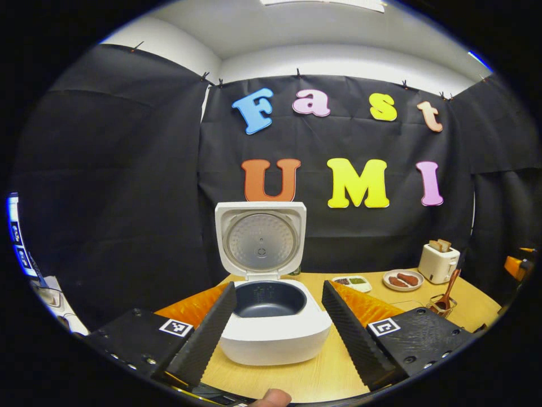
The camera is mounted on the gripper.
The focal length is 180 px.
Quick one: the surface at (309, 245) nearer the lens than the surface at (161, 189)? (Y/N)
Answer:
N
Quick one: the surface at (327, 118) nearer the lens than the surface at (158, 109)? (Y/N)
Answer:
N
Estimate the real-world distance between the surface at (161, 189) and the surface at (158, 109). I need it in inches.
Answer:
18.4 inches
What depth would a depth sensor at the camera report for the surface at (333, 89), in inches?
Answer:
33.2 inches
